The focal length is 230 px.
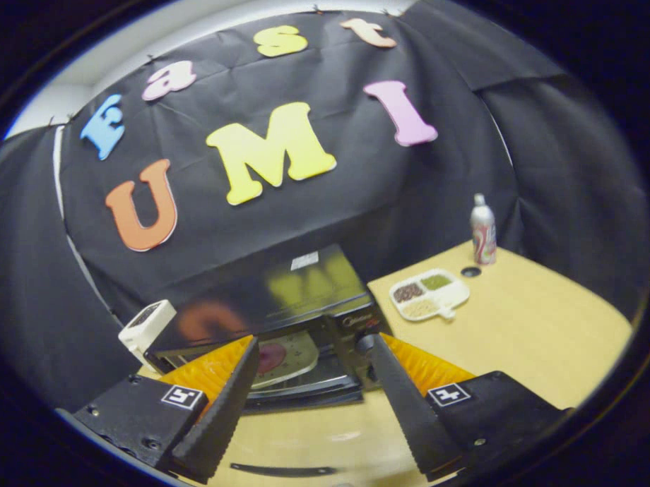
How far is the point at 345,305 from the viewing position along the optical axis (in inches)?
8.86

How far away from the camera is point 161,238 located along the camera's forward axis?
59.8cm

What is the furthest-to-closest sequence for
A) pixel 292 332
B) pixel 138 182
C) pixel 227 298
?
pixel 138 182, pixel 227 298, pixel 292 332

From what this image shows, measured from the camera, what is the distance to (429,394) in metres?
0.065

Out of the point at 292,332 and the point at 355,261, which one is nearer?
the point at 292,332

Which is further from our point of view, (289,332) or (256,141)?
(256,141)

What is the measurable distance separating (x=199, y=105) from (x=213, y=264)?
2.018 feet

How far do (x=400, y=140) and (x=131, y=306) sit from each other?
1.224m

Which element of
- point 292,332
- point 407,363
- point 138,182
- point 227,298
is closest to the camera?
point 407,363

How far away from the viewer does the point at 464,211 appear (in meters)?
0.669

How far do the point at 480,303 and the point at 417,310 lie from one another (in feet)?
0.463

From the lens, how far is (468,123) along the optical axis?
1.932ft

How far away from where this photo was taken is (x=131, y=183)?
533 mm

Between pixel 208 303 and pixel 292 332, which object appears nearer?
pixel 292 332

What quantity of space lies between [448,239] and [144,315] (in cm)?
103.1

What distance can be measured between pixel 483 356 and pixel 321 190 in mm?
595

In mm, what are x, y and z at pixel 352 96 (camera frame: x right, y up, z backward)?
(93, 525, -564)

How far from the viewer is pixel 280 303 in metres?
0.272

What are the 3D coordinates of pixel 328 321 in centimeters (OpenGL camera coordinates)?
(0.4, -9.0, -21.7)

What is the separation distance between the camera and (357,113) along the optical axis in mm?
578

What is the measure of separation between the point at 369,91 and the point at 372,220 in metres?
0.485

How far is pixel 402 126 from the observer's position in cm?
58.8

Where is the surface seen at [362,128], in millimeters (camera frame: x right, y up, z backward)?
(115, 391, -589)
